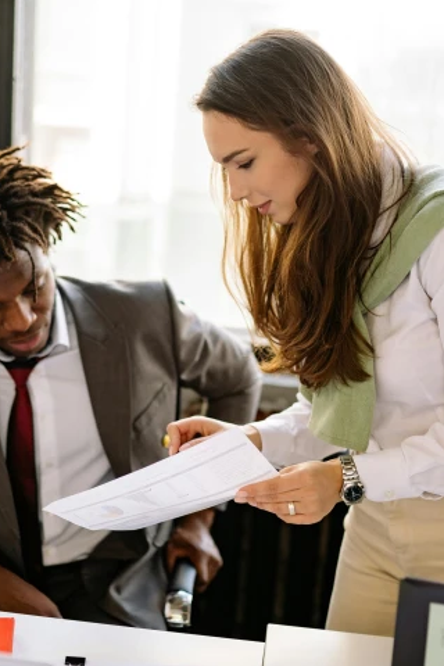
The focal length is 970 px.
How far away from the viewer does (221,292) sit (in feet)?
8.43

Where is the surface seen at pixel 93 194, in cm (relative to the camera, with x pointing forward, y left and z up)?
(252, 33, 36)

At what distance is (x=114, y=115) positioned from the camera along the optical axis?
2462 millimetres

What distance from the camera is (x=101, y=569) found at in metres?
1.90

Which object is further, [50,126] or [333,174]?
[50,126]

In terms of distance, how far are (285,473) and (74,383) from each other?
711mm

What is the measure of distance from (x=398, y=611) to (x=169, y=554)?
0.87 metres

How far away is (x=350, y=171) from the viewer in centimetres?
140

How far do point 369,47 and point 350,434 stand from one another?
1199mm

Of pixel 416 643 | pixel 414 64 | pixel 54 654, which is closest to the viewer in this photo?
pixel 416 643

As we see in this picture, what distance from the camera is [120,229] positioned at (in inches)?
99.9

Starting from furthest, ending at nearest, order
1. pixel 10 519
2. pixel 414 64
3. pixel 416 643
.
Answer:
pixel 414 64
pixel 10 519
pixel 416 643

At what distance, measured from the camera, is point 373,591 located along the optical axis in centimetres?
152

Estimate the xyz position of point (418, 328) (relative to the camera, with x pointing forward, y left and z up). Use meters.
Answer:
(1.39, -0.28, 0.01)

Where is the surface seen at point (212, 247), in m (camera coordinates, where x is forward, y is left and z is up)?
(2.53, 0.02, 0.22)

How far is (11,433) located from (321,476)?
783mm

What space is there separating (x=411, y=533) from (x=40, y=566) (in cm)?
81

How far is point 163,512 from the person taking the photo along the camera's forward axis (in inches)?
54.8

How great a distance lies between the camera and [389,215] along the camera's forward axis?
1.42 meters

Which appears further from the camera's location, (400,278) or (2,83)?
(2,83)

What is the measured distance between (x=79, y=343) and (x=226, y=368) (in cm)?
33

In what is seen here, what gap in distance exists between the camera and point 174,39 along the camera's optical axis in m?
2.39

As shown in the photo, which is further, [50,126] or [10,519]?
[50,126]
